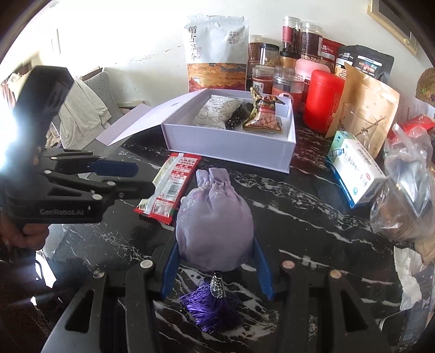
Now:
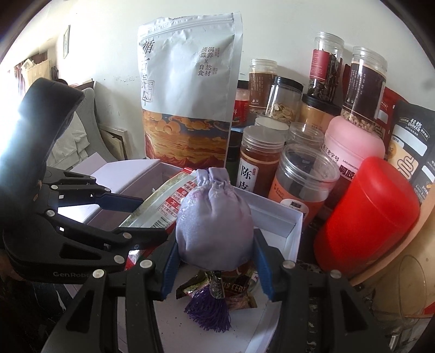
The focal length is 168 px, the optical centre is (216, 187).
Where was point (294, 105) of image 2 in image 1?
[275, 57]
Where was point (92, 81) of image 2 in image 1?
[99, 68]
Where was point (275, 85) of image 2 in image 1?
[263, 48]
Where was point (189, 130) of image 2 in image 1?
[226, 69]
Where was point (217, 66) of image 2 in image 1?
[238, 39]
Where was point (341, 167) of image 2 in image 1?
[305, 79]
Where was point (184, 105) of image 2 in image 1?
[223, 57]
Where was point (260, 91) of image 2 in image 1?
[255, 52]
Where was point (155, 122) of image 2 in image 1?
[203, 68]
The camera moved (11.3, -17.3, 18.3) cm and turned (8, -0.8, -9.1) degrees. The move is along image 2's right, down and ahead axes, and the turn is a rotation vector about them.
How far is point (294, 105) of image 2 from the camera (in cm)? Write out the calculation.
Same point in image 1: (275, 57)
Lens distortion: too large to triangulate
Depth ≈ 25.4 cm
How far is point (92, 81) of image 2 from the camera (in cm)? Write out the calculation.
Same point in image 1: (99, 68)
Lens distortion: too large to triangulate
Depth ≈ 65.2 cm
